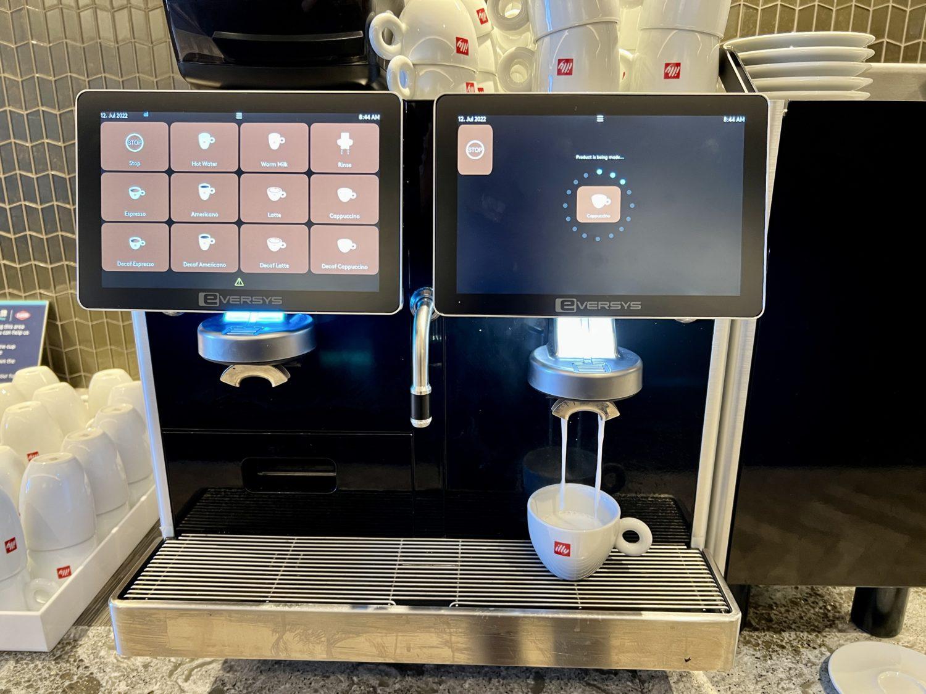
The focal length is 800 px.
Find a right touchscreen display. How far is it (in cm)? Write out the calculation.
Location: (602, 206)
Opposite edges: (438, 209), (763, 203)
Size in the image = sqrt((763 - 438)**2 + (209 - 203)**2) = 325 px
Real size ~ 27.0 cm
Depth = focal length * real size / size in the image = 800 * 27.0 / 325 = 66.5 cm
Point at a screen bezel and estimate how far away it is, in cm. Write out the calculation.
Location: (614, 301)
Opposite edges: (436, 205), (764, 207)
Size in the image = sqrt((764 - 436)**2 + (207 - 205)**2) = 328 px
Real size ~ 27.2 cm
Depth = focal length * real size / size in the image = 800 * 27.2 / 328 = 66.3 cm
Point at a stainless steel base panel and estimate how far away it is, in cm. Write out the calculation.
Location: (425, 604)
Opposite edges: (115, 595), (735, 614)
Size in the image = sqrt((735 - 115)**2 + (614 - 595)**2) = 620 px
Real size ~ 54.8 cm
Depth = focal length * real size / size in the image = 800 * 54.8 / 620 = 70.7 cm
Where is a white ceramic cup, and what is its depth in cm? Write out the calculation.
Location: (579, 530)
Opposite edges: (527, 520), (651, 543)
Size in the image = sqrt((651 - 527)**2 + (543 - 520)**2) = 126 px
Real size ~ 11.6 cm
Depth = focal length * real size / size in the image = 800 * 11.6 / 126 = 73.7 cm
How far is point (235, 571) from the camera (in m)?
0.75
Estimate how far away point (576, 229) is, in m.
0.66
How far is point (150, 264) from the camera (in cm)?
67.8
